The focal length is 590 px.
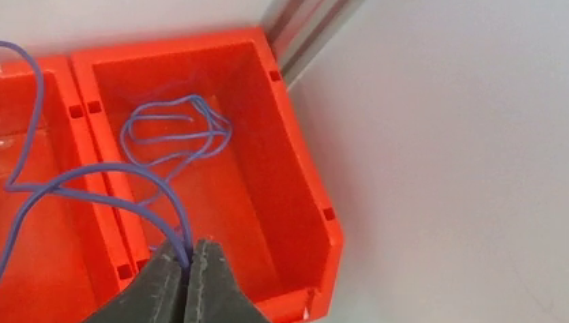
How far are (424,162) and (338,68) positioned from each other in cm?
8.0

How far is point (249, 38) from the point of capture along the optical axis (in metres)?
0.358

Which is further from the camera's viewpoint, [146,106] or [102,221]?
[146,106]

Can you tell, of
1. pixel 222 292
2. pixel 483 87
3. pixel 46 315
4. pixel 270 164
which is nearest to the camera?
pixel 222 292

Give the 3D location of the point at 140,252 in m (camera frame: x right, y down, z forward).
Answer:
(-0.072, 0.046, 0.285)

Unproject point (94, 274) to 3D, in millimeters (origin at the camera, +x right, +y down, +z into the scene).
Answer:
(-111, 66, 328)

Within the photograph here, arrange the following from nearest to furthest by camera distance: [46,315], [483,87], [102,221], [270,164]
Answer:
[483,87]
[102,221]
[46,315]
[270,164]

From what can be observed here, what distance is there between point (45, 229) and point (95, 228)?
7.2cm

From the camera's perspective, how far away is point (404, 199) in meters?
0.320

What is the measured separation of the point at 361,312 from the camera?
0.374m

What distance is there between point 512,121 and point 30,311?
27.2 centimetres

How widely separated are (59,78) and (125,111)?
3.23 inches

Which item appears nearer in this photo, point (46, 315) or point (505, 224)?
point (505, 224)

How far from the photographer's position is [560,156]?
23.9 cm

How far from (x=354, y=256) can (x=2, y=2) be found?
245 millimetres

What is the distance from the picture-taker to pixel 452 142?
284 millimetres

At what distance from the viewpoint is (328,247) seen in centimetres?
33.7

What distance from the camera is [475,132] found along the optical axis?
0.891 feet

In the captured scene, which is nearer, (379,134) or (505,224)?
(505,224)

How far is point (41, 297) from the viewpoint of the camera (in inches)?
12.94

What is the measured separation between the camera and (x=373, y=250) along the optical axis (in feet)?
1.153

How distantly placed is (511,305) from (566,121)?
8.8cm

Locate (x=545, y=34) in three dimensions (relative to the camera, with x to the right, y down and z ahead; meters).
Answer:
(0.097, -0.047, 0.235)
